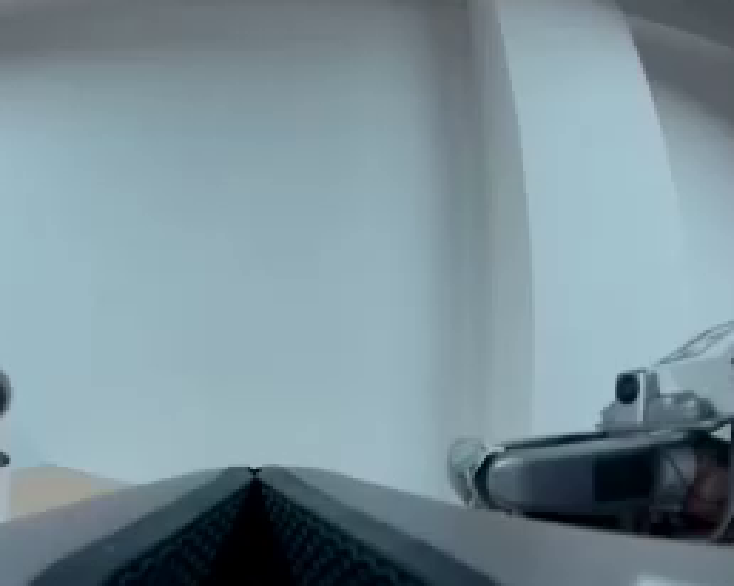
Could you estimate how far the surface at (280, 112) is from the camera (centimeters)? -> Approximately 128.3 cm.
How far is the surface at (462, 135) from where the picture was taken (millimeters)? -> Somewhere near 1363 mm.
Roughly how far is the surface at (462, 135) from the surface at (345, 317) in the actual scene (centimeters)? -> Roughly 69.2 cm in a straight line.
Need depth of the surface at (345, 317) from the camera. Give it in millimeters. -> The depth is 1241 mm.
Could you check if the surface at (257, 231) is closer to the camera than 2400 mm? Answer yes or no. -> yes
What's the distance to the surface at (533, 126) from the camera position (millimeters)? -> Estimated at 1140 mm.
